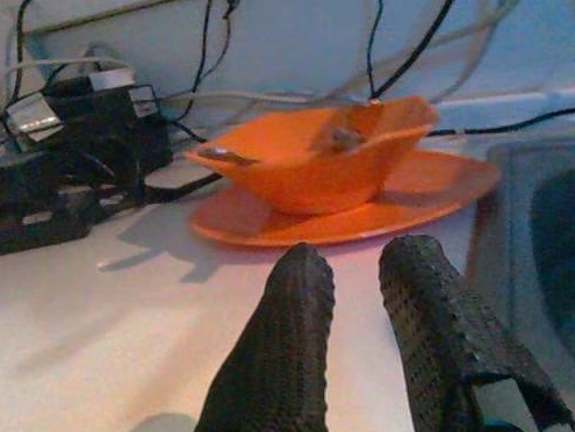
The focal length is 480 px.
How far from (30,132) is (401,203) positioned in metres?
0.443

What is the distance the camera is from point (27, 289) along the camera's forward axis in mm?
339

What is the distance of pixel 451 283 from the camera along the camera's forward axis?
78 millimetres

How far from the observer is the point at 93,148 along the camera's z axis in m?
0.510

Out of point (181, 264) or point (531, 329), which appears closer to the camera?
point (531, 329)

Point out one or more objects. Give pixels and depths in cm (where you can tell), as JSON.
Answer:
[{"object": "orange plate", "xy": [349, 225], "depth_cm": 31.1}, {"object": "orange bowl", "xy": [331, 155]}]

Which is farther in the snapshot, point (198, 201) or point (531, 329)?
point (198, 201)

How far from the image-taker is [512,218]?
29.0 cm

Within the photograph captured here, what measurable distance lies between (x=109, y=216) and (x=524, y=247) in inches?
14.52

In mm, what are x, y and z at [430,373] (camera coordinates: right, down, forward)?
(21, 23, 67)

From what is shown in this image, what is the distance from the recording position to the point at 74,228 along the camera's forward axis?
0.417 metres

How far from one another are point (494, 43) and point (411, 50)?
0.080 m

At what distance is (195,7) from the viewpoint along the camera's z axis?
57.0cm

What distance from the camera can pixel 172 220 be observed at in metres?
0.418

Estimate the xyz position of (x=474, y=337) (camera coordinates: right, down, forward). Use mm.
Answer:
(27, 17, 64)

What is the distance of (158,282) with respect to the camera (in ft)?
0.999

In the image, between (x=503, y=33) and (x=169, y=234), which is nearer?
(x=169, y=234)

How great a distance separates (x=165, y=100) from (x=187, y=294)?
0.423 metres
